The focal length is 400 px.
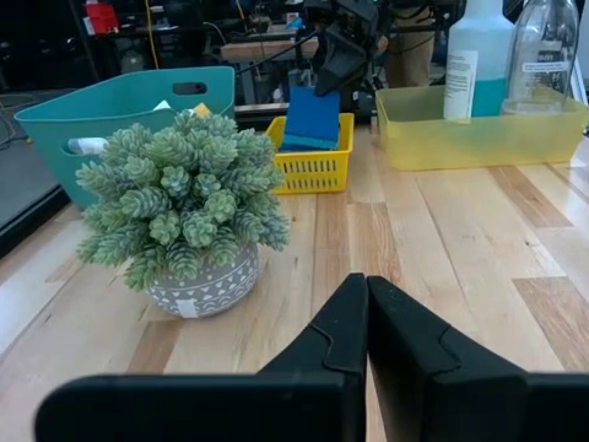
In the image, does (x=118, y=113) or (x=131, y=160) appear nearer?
(x=131, y=160)

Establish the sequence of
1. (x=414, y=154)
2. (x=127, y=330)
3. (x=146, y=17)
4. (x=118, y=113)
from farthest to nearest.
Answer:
(x=146, y=17)
(x=118, y=113)
(x=414, y=154)
(x=127, y=330)

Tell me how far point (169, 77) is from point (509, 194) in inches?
21.08

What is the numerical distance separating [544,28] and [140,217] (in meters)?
0.511

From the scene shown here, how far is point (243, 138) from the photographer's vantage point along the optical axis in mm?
288

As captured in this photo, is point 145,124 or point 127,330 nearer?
point 127,330

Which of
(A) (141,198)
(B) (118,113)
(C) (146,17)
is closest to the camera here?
(A) (141,198)

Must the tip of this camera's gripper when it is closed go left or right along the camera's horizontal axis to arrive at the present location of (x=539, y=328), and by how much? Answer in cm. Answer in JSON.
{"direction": "right", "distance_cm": 15.1}

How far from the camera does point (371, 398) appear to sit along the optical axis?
235 mm

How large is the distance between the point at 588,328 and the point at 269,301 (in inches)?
9.25

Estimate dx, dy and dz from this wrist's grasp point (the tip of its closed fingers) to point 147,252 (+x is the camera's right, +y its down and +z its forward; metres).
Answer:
(-0.113, 0.000, 0.153)

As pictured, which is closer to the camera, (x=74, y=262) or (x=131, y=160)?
(x=131, y=160)

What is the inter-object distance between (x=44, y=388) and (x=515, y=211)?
17.04 inches

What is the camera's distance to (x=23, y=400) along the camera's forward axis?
0.896 feet

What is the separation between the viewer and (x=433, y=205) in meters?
0.426

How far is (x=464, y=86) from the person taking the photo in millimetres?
532

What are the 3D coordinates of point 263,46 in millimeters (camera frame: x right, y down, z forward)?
(-142, -814, 1874)

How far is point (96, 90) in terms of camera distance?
22.99 inches

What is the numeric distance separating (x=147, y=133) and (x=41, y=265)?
8.71 inches

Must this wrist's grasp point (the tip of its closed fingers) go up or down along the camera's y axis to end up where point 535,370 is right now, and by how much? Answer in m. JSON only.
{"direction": "down", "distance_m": 0.074}

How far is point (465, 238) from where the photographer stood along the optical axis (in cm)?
36.6

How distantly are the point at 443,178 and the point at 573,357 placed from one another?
0.925 ft

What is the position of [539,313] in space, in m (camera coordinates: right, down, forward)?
(0.179, 0.068, 0.273)

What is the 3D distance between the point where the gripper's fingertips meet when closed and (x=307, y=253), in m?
0.269

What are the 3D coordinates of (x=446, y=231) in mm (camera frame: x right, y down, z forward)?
(150, 10, 380)

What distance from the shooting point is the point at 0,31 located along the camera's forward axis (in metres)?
4.650

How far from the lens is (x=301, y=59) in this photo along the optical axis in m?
1.806
